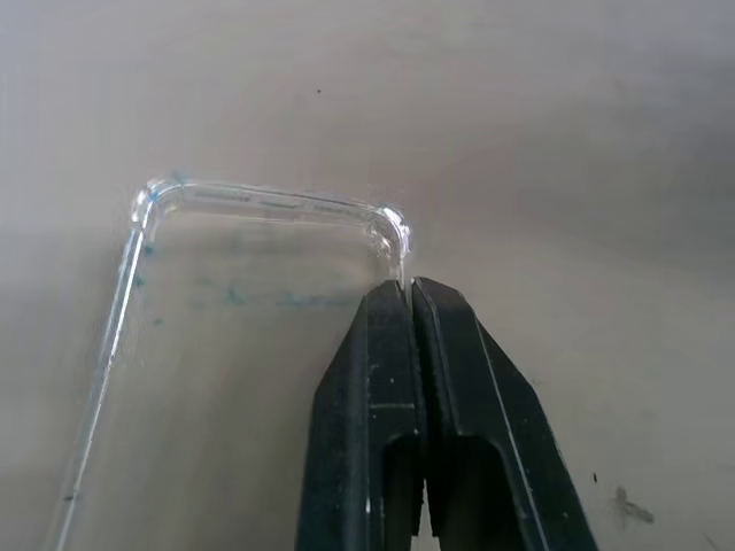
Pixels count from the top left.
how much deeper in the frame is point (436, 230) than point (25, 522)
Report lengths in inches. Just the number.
1.3
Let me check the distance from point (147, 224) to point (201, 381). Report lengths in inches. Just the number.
1.6
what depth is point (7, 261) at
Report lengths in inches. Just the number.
4.0
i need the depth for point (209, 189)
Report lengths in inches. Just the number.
4.4
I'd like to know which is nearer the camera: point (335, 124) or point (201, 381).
point (201, 381)
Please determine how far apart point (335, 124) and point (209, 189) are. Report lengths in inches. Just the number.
1.5
